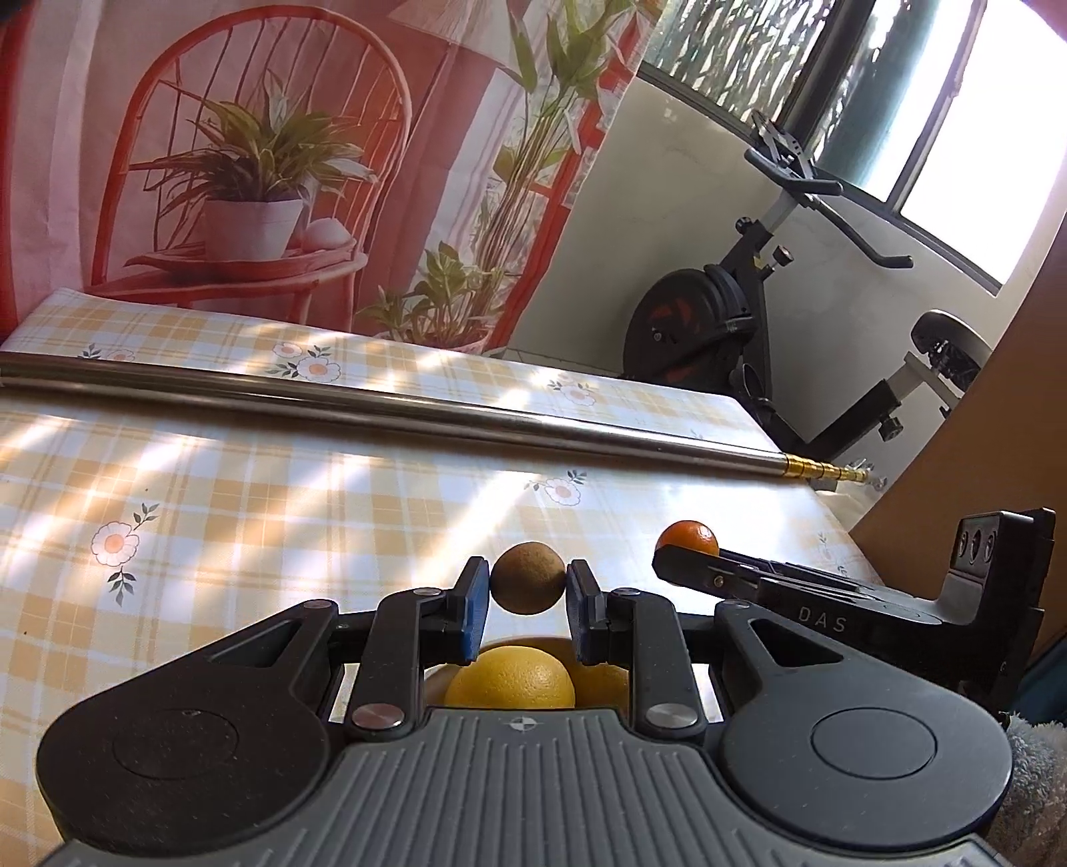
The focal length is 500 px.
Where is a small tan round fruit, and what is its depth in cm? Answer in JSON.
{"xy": [527, 579], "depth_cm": 13.9}
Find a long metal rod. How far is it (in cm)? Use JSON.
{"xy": [187, 387], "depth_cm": 27.6}
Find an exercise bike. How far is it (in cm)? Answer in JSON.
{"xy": [698, 329], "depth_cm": 123.1}
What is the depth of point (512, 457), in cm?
38.5
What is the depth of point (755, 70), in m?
1.157
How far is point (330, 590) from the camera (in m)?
0.241
